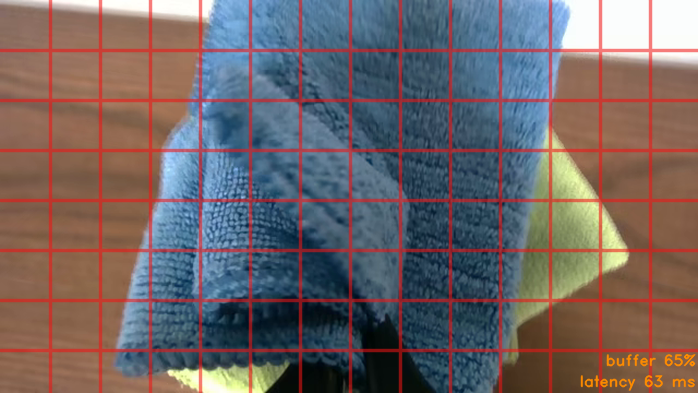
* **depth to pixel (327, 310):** 3.2 in
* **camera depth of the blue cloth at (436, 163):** 4.8 in
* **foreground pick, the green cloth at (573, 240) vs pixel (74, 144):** the green cloth at (573, 240)
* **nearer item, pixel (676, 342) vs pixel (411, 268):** pixel (411, 268)
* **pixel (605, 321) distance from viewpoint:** 7.7 in
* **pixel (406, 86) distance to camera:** 4.9 in
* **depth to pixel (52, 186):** 8.7 in
